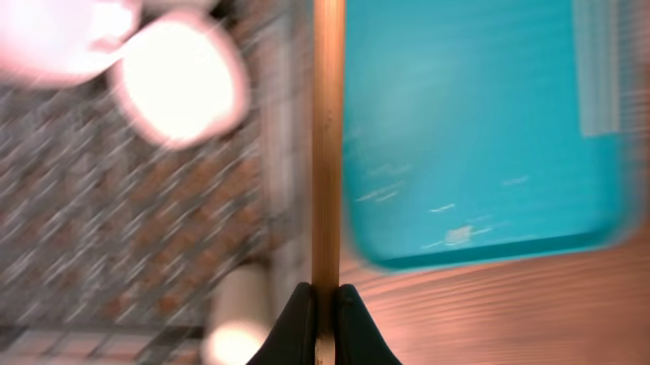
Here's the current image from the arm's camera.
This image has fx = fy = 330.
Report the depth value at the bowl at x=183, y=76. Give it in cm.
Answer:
Approximately 28.3 cm.
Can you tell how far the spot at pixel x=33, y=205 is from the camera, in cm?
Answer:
Approximately 38.8 cm.
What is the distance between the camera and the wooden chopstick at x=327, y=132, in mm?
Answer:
Approximately 85 mm.
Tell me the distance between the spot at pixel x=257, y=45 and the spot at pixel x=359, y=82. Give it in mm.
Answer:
Approximately 114 mm.
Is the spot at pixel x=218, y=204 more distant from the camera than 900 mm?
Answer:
No.
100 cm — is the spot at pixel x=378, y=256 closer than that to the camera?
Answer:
Yes.
